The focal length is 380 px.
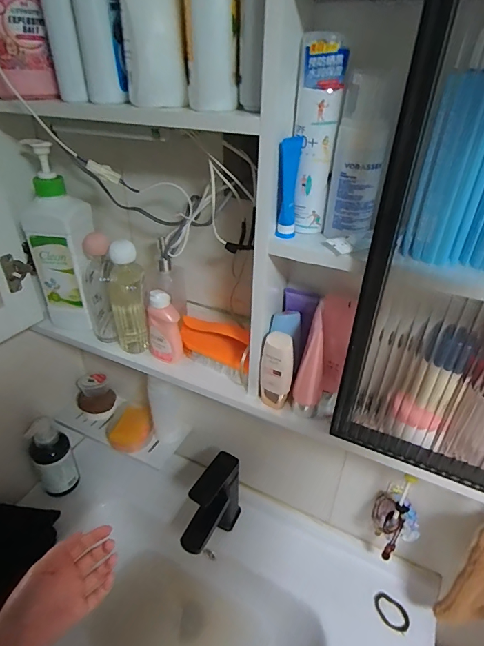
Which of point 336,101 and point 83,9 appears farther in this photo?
point 83,9

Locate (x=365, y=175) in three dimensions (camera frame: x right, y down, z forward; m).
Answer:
(0.118, -0.140, 0.366)

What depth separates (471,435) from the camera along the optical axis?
1.303 feet

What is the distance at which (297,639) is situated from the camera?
0.66 meters

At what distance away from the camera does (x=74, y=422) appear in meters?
0.81

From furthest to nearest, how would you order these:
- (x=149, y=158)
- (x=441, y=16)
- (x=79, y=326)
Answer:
1. (x=79, y=326)
2. (x=149, y=158)
3. (x=441, y=16)

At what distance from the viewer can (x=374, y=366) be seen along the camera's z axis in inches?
19.76

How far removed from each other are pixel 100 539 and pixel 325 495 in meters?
0.41

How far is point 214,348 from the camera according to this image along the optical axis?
1.869 feet

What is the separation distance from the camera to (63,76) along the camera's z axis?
0.44 metres

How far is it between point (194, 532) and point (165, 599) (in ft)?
0.59

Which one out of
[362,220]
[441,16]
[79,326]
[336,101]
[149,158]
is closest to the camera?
[441,16]

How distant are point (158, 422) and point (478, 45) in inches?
26.90

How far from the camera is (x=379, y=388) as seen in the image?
1.668ft

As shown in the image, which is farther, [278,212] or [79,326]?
[79,326]

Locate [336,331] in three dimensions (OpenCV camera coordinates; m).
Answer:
(0.118, 0.011, 0.477)

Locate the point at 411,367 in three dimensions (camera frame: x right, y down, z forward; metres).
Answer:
(0.209, 0.055, 0.472)

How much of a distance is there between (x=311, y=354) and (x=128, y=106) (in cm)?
34.5

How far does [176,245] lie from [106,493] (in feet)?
1.86

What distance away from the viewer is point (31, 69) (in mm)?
443

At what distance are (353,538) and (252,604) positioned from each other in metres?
0.22

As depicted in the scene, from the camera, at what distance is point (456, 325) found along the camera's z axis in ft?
1.39
